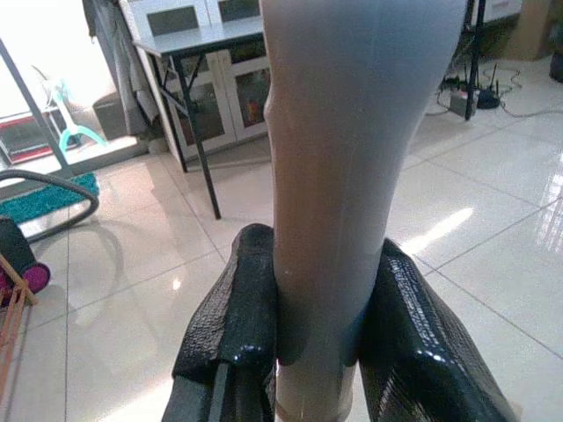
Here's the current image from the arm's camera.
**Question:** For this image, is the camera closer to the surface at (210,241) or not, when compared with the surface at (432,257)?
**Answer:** No

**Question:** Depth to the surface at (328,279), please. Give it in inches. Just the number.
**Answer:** 2.4

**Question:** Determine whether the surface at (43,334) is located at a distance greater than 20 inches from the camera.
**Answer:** Yes

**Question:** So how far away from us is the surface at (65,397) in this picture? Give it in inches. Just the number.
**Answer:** 34.4

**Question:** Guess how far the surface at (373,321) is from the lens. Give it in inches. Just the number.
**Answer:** 2.7

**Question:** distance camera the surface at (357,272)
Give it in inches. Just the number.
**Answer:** 2.4

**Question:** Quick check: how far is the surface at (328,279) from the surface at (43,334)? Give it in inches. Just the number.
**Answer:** 50.0

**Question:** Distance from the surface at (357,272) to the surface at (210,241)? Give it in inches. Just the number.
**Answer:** 49.6

